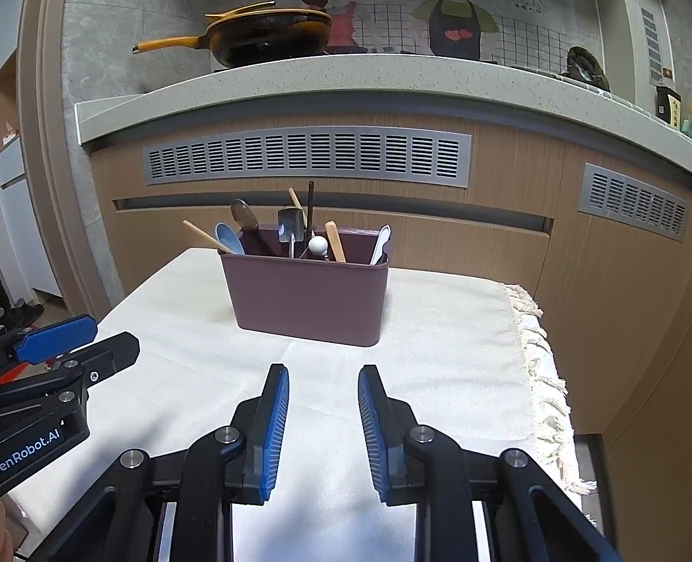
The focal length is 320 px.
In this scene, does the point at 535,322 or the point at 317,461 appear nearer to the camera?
the point at 317,461

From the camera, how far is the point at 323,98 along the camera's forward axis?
1.333ft

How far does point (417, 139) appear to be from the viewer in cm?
41.1

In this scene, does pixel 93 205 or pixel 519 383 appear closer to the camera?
pixel 519 383

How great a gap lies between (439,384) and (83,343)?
0.305 meters

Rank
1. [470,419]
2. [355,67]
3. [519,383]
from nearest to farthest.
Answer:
[470,419]
[519,383]
[355,67]

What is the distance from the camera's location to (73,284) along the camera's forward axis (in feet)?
1.837

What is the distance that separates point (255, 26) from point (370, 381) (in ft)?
2.299

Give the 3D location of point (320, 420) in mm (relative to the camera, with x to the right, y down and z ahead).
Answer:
(-21, 124, 264)

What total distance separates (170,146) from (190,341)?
1.231 feet

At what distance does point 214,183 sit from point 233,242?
0.762ft

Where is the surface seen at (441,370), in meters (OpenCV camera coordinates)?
(0.101, 0.093, 0.316)

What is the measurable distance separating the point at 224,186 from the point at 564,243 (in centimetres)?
57.6

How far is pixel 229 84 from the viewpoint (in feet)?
1.292

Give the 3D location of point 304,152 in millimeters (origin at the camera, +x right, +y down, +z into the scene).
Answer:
(-60, -195, 453)

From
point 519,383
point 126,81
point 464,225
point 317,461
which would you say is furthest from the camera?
point 126,81

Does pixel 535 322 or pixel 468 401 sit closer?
pixel 468 401

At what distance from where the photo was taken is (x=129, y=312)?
39.4 centimetres

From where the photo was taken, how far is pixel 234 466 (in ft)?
0.218

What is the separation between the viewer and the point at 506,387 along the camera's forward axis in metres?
0.287

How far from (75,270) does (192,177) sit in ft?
1.267

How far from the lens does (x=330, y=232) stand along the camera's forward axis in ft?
1.185

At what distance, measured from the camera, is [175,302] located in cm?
42.0
